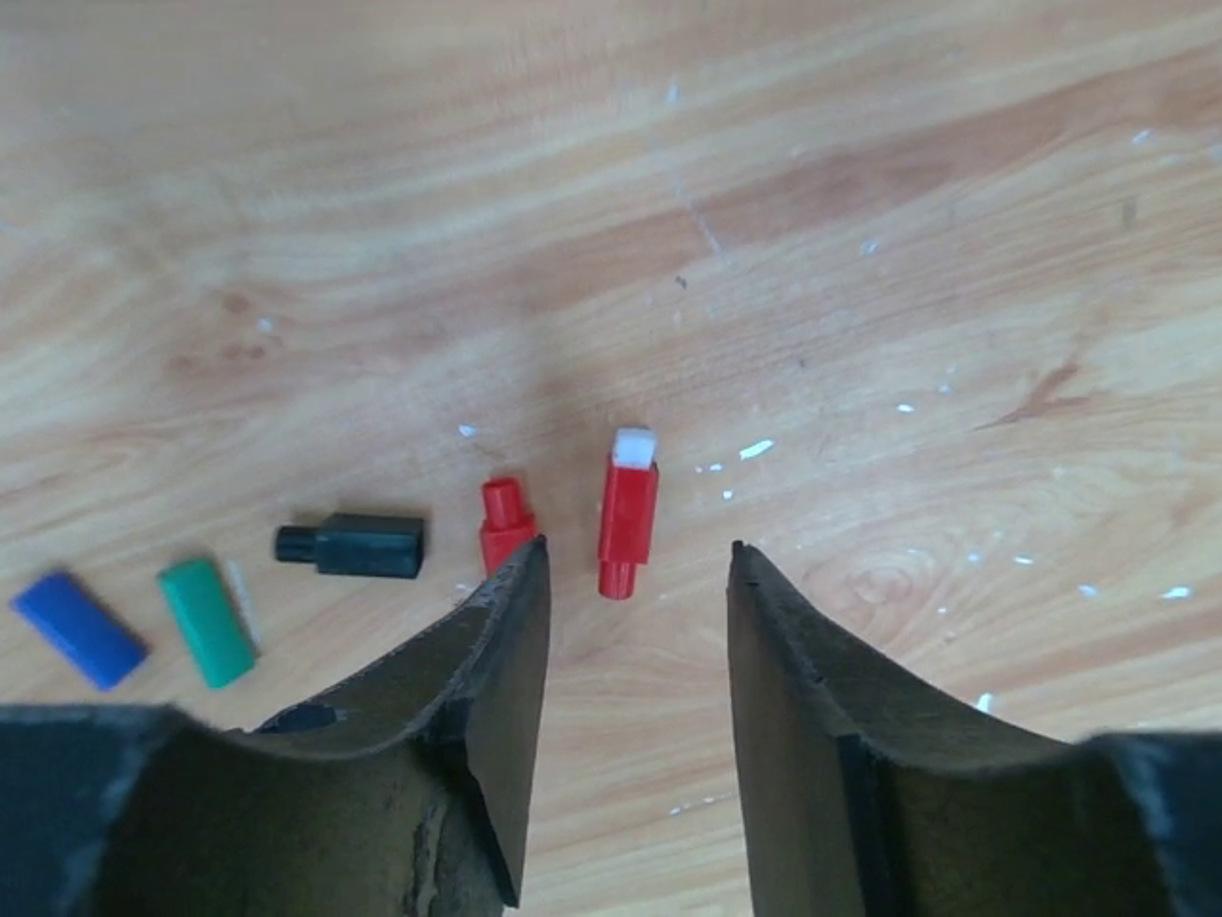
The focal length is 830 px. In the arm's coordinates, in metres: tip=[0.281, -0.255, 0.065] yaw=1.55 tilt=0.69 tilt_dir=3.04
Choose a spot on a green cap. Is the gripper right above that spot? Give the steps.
Green cap: pixel (191, 583)
Spot straight below the gripper: (628, 503)
Gap right in the picture ~ -0.103 m
Gap up in the picture ~ -0.021 m
Picture right, in the arm's axes = (cos(yaw), sin(yaw)) = (cos(1.55), sin(1.55)) = (0.021, 1.000)
Picture up, in the arm's axes = (-sin(yaw), cos(yaw)) = (-1.000, 0.021)
Move = gap right * picture right + gap up * picture up = -0.103 * (0.021, 1.000) + (-0.021) * (-1.000, 0.021) = (0.019, -0.103) m
New position = tip + move = (0.281, -0.255) + (0.019, -0.103) = (0.300, -0.358) m
Distance to move = sqrt(0.019**2 + (-0.103)**2) = 0.105 m
Lined up (within 0.02 m)? 0.105 >= 0.02, so no
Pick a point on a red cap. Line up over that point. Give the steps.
Red cap: pixel (501, 495)
Spot straight below the gripper: (628, 503)
Gap right in the picture ~ -0.029 m
Gap up in the picture ~ 0.001 m
Picture right, in the arm's axes = (cos(yaw), sin(yaw)) = (cos(1.55), sin(1.55)) = (0.021, 1.000)
Picture up, in the arm's axes = (-sin(yaw), cos(yaw)) = (-1.000, 0.021)
Move = gap right * picture right + gap up * picture up = -0.029 * (0.021, 1.000) + 0.001 * (-1.000, 0.021) = (-0.002, -0.029) m
New position = tip + move = (0.281, -0.255) + (-0.002, -0.029) = (0.279, -0.284) m
Distance to move = sqrt((-0.002)**2 + (-0.029)**2) = 0.029 m
Lined up to begin with (within 0.02 m)? 0.029 >= 0.02, so no
